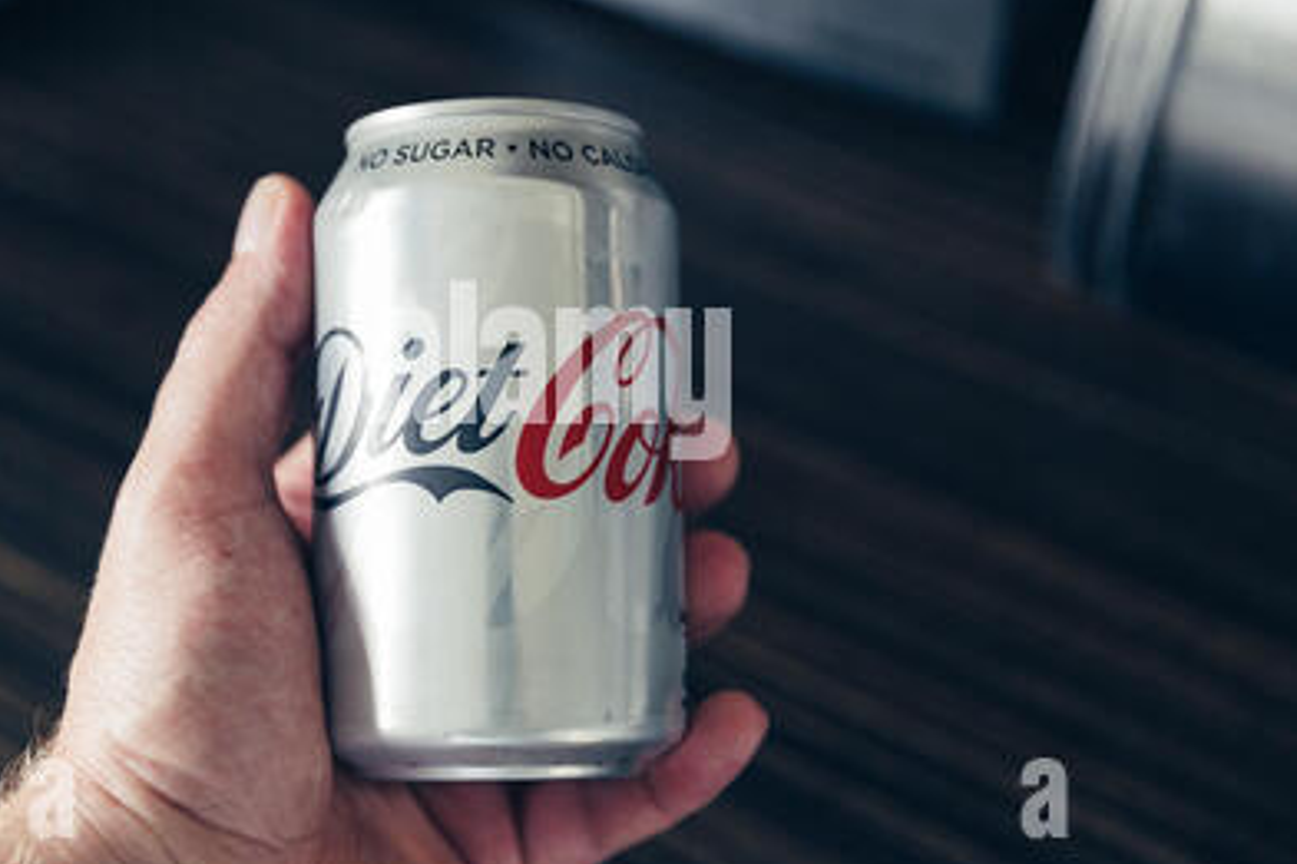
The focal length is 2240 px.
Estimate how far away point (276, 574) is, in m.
0.419
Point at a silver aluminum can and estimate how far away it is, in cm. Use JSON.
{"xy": [474, 478], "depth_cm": 39.2}
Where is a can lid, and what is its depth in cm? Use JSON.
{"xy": [488, 110], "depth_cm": 40.3}
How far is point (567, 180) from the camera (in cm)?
39.8
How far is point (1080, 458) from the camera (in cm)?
53.2
